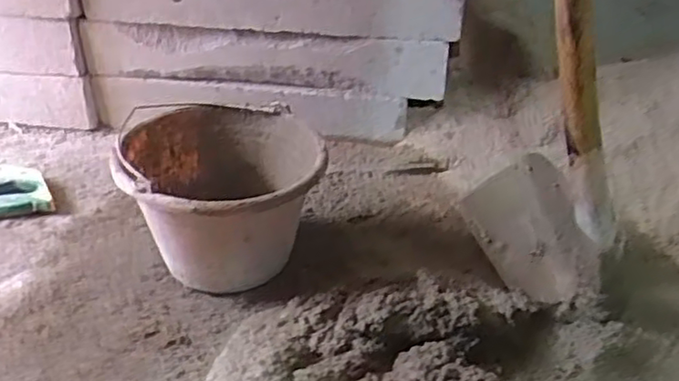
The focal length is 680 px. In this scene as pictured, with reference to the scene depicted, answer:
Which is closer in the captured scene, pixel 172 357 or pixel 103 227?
pixel 172 357

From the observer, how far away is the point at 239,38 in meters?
1.070

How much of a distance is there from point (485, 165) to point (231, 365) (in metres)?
0.521

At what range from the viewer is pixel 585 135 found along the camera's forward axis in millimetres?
634

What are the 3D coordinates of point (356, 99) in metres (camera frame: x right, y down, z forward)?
(0.027, -0.144, 1.074)

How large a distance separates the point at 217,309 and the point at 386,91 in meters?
0.448

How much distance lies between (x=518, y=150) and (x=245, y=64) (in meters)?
0.450

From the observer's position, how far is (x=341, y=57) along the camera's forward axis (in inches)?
41.45

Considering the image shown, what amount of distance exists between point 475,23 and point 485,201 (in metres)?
0.287

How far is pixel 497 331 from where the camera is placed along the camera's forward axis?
75.3 centimetres

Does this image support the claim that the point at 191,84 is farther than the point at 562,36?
Yes

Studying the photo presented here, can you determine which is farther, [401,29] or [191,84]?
[191,84]

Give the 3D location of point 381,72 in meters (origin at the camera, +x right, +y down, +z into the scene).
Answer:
(0.064, -0.184, 1.050)

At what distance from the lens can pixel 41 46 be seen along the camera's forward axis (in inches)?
43.70

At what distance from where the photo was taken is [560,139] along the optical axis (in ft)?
3.200

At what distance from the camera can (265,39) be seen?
1.063m

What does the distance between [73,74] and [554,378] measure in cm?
88.4

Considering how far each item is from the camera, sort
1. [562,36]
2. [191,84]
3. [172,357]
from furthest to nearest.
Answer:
[191,84] → [172,357] → [562,36]

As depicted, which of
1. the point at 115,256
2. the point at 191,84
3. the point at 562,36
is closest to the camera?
the point at 562,36

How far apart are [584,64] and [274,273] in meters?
0.449

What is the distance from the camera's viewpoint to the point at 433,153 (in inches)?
42.14

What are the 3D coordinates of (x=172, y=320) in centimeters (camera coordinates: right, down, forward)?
(-19.8, 15.4, 80.1)

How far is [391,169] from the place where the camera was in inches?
42.89
